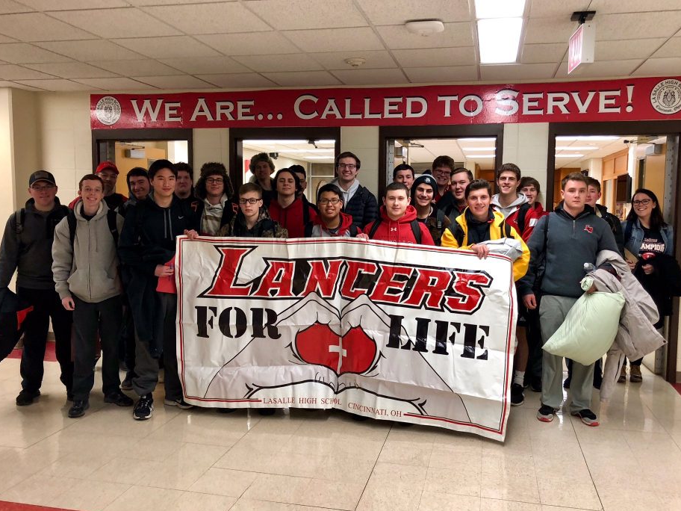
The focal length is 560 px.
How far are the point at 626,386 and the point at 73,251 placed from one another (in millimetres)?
4399

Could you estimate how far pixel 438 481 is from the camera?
2.93 m

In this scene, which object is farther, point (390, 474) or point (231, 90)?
point (231, 90)

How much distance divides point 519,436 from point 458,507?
101 cm

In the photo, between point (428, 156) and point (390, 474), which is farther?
point (428, 156)

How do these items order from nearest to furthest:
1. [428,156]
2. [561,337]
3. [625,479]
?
[625,479] < [561,337] < [428,156]

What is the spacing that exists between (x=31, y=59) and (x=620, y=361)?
16.7ft

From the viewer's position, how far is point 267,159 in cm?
497

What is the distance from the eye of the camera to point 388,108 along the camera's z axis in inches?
211

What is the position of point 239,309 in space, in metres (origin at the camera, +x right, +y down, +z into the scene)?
(-0.68, 0.36, 3.79)

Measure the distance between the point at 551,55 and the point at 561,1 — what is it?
1.15 metres

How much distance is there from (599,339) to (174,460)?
263 centimetres

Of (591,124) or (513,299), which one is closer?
(513,299)

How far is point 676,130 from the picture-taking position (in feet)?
15.4

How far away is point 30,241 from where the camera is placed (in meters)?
4.00

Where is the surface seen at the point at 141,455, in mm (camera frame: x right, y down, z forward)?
(-1145, 1150, 3268)

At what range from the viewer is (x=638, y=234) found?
4.67 meters

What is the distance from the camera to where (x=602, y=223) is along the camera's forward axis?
12.1 ft

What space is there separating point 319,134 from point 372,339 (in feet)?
8.65

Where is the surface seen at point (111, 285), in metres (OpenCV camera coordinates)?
(-1.57, 0.21, 3.89)

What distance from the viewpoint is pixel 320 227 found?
155 inches

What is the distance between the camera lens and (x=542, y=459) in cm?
320

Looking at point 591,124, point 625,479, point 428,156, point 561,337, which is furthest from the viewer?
point 428,156
